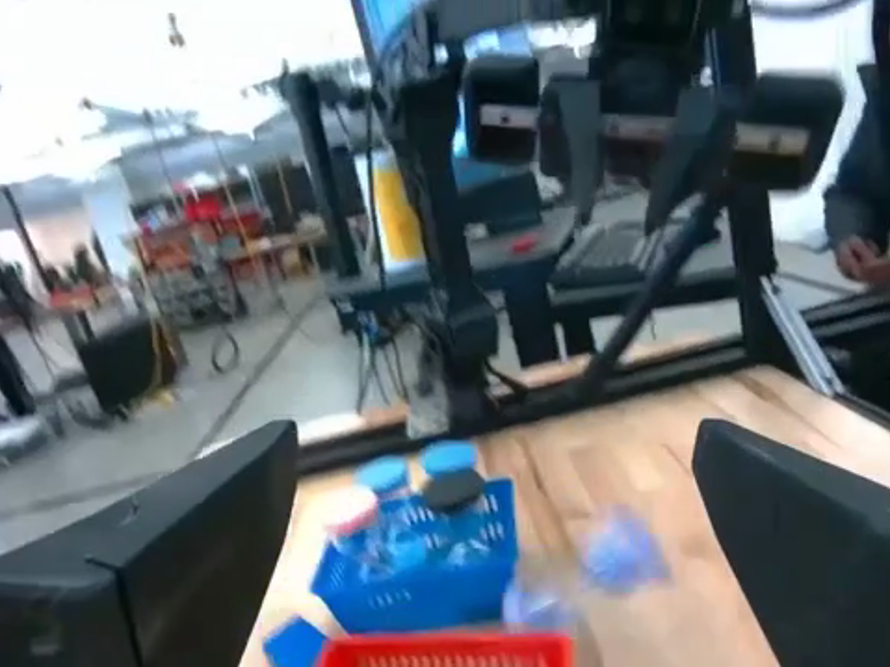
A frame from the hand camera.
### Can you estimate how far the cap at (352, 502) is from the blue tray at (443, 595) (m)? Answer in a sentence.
A straight line from the blue tray at (443, 595) to the cap at (352, 502) would be 0.093 m long.

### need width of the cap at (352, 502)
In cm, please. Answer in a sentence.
Side to side, the width of the cap at (352, 502) is about 3.6 cm.

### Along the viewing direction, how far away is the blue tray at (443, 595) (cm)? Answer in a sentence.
Measured from the camera, the blue tray at (443, 595) is 42.5 cm away.

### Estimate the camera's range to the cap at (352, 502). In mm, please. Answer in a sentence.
The distance between the lens and the cap at (352, 502) is 443 mm.

